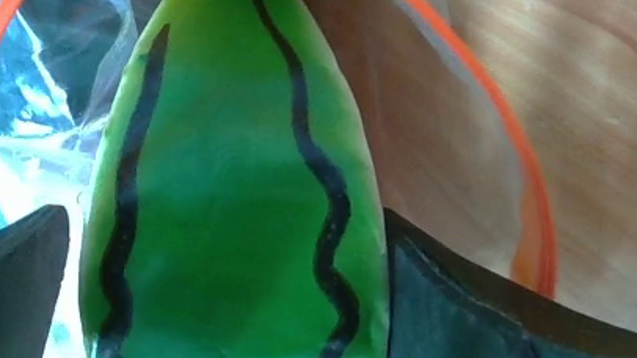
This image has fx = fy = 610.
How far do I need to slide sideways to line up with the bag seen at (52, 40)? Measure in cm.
left 4.0
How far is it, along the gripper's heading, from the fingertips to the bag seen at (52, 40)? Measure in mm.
34
